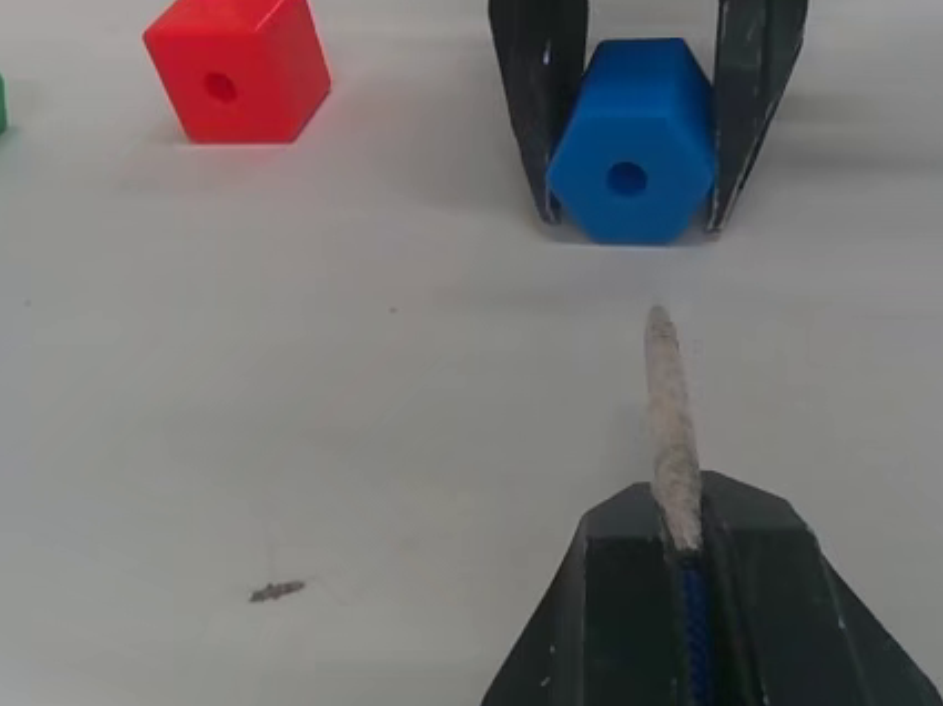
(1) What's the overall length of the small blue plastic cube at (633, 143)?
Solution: 40 mm.
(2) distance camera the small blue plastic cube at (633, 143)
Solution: 156 mm.
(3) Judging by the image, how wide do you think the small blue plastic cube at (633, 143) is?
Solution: 28 mm.
